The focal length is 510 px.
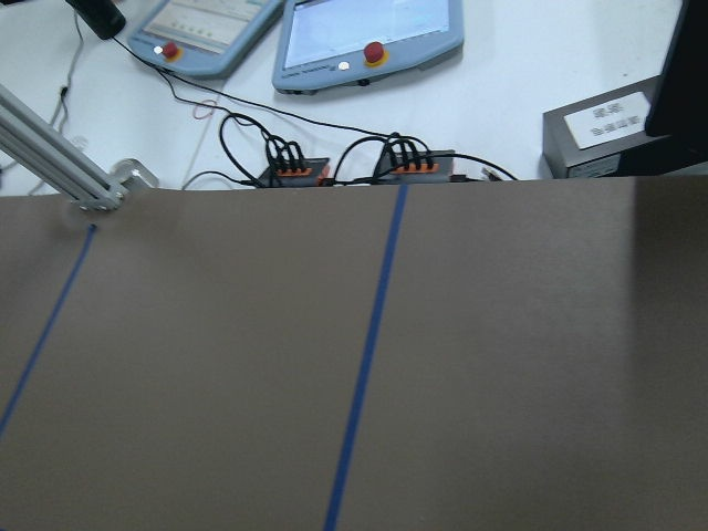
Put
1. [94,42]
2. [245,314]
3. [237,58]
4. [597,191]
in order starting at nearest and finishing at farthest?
[597,191], [245,314], [237,58], [94,42]

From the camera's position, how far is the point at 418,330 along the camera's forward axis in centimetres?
45.7

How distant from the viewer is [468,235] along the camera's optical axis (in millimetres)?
486

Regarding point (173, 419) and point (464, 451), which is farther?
point (173, 419)

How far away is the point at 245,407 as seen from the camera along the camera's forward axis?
473mm

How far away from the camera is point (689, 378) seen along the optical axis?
0.376 metres

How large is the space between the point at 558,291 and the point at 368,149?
12.48 inches

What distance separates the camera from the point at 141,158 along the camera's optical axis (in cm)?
76.6

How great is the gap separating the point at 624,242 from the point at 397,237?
202 mm

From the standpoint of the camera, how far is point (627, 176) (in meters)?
0.467

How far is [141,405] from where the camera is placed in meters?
0.507

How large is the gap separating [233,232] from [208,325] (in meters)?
0.112

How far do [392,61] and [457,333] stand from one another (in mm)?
408

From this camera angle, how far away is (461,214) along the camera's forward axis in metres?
0.500

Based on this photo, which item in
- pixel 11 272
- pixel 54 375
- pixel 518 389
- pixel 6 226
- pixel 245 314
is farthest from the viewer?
pixel 6 226

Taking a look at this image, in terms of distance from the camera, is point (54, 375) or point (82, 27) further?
point (82, 27)

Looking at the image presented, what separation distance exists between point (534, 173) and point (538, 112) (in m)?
0.090

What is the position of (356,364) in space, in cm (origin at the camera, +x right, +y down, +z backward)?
(0.2, 9.1, -45.9)

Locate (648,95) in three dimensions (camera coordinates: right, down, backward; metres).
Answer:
(0.289, -0.165, -0.498)

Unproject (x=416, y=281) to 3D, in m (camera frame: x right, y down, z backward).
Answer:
(0.059, 0.017, -0.480)

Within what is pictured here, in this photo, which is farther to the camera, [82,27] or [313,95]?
[82,27]

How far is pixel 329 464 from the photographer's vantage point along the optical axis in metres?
0.426

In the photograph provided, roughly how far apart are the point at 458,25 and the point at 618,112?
0.880ft
